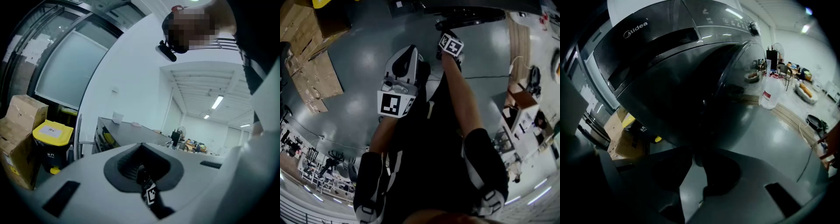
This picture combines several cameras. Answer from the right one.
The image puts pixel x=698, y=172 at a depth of 486 millimetres.
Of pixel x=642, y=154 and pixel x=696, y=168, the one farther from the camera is pixel x=642, y=154.
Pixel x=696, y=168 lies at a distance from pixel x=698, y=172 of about 41 millimetres.
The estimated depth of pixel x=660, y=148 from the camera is 769 millimetres.
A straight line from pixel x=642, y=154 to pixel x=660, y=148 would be 260 millimetres long.
